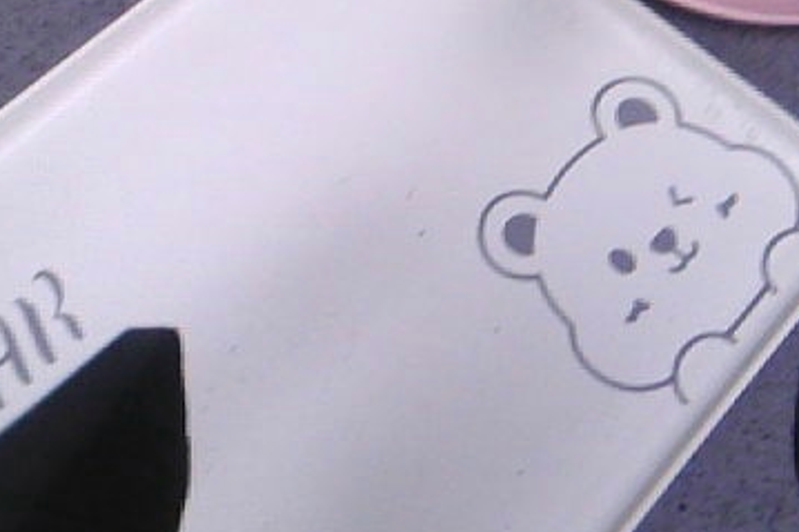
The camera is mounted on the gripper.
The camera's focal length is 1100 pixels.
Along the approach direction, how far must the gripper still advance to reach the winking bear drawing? 26.8 centimeters
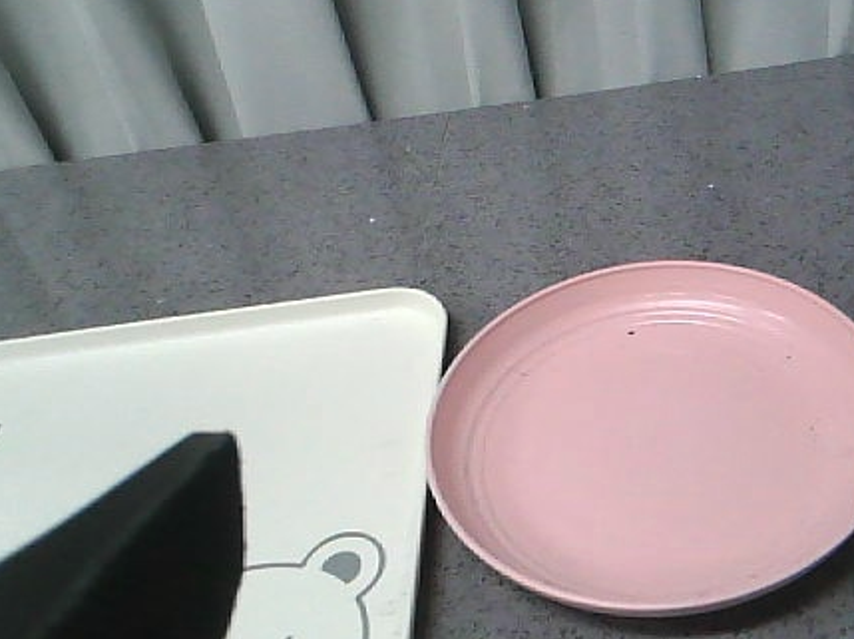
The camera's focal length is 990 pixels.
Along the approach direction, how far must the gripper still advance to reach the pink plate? 27.9 centimeters
